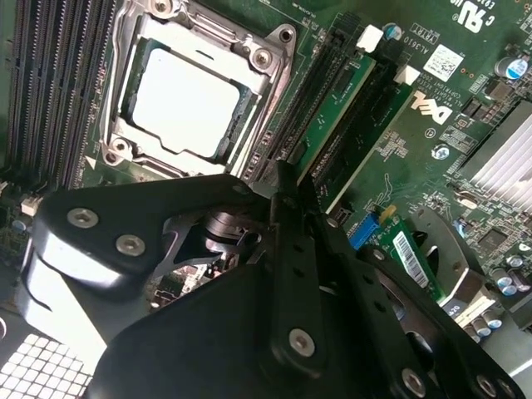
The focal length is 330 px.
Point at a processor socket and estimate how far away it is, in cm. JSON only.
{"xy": [196, 93], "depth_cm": 15.1}
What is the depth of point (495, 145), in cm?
15.1
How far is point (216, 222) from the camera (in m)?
0.11
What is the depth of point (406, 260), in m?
0.14
